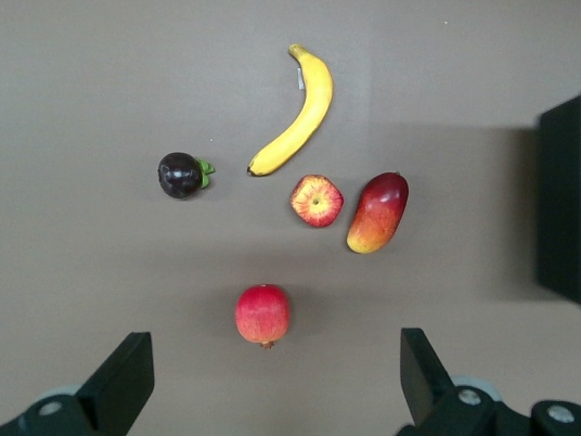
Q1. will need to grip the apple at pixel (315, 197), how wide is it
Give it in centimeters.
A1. approx. 6.7 cm

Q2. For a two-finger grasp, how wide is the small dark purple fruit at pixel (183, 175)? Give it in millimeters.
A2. approx. 67 mm

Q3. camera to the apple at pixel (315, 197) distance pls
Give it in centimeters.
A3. approx. 55.2 cm

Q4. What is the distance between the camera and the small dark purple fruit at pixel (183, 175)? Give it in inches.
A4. approx. 21.9 in

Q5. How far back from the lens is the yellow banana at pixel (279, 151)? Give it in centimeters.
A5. approx. 57.2 cm

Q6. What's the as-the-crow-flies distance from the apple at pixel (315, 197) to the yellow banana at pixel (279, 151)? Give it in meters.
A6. approx. 0.082 m

